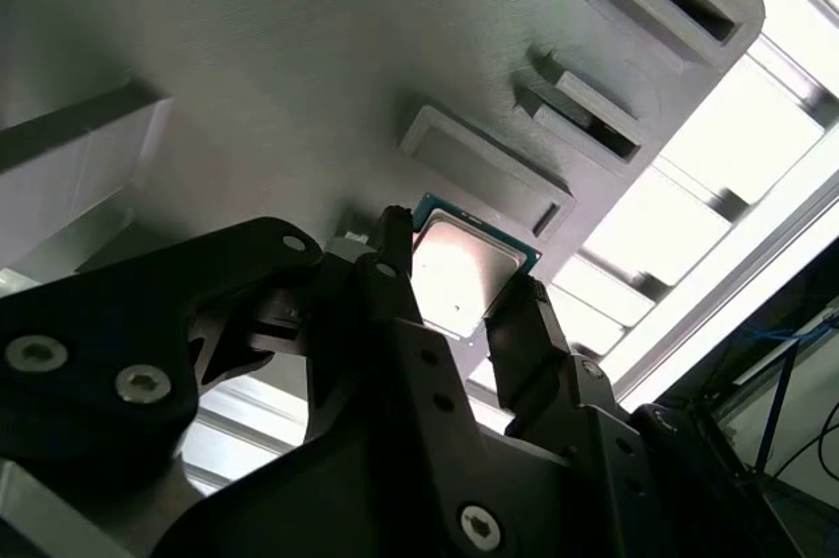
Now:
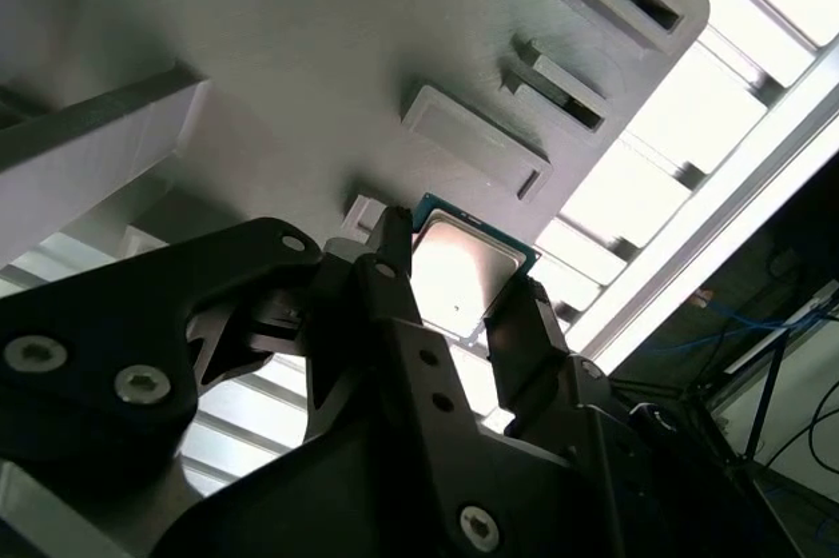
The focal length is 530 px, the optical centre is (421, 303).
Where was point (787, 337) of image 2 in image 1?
[797, 346]
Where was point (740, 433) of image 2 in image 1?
[748, 443]
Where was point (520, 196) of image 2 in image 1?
[536, 233]
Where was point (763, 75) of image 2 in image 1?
[820, 91]
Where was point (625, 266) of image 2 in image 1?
[653, 306]
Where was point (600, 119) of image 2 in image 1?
[633, 146]
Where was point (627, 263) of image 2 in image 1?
[655, 303]
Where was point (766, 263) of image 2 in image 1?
hidden
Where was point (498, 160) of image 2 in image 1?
[511, 192]
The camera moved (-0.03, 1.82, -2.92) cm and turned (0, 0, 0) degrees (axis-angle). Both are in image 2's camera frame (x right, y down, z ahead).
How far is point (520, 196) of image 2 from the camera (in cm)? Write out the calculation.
In image 1: (536, 233)
Lens distortion: small
With the camera's turn undone = (536, 233) rotated by (0, 0, 0) degrees = (536, 233)
Shift in y = 233 - 196 = 37 px
Pixels from centre = 233 - 303 = -70 px
Depth = (focal length * move down - pixels from centre * move ahead) / shift = (530 * 1.82 - (-70) * (-2.92)) / 37 = (964.6 - 204.4) / 37 = 760.2 / 37 = 20.5 cm
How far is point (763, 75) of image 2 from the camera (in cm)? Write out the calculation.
In image 1: (820, 91)
Lens distortion: small
With the camera's turn undone = (820, 91) rotated by (0, 0, 0) degrees = (820, 91)
Shift in x = 820 - 763 = 57 px
Pixels from centre = 820 - 421 = 399 px
Depth = (focal length * move right - pixels from centre * move ahead) / shift = (530 * (-0.03) - 399 * (-2.92)) / 57 = (-15.9 - (-1165.08)) / 57 = 1149.18 / 57 = 20.2 cm
